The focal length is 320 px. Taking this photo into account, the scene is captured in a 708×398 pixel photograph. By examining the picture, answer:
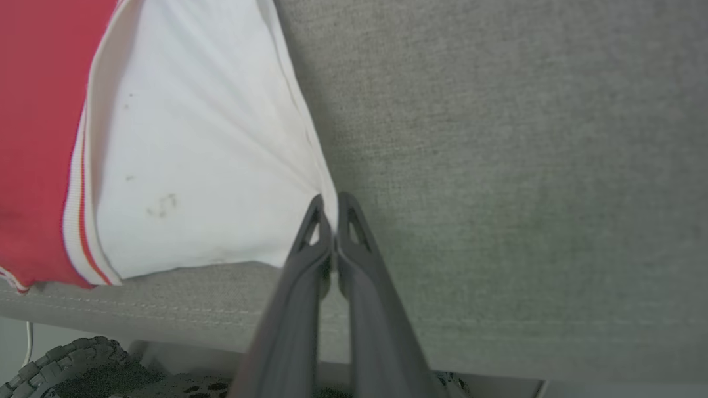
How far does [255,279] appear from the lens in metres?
0.15

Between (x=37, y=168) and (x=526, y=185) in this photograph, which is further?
(x=37, y=168)

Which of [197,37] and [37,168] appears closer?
[197,37]

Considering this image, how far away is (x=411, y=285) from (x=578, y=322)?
5.8 centimetres

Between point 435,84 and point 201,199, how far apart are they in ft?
0.36

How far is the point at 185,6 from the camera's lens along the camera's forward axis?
132 millimetres

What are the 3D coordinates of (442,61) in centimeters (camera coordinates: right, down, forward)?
(3.3, -5.2, 12.0)

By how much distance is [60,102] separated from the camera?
15.7cm

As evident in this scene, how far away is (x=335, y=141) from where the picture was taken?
133mm

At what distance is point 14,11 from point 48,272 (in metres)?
0.16

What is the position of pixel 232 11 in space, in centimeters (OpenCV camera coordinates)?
(-5.1, -7.9, 12.6)

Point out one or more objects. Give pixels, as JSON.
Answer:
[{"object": "ribbed grey wheel", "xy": [56, 365]}]

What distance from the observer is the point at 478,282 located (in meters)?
0.13

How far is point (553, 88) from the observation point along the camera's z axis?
0.356 ft

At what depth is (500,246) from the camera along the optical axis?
0.12 metres

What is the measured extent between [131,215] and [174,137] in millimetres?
46

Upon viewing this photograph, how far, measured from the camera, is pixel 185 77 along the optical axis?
136 millimetres

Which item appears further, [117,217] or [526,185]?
[117,217]
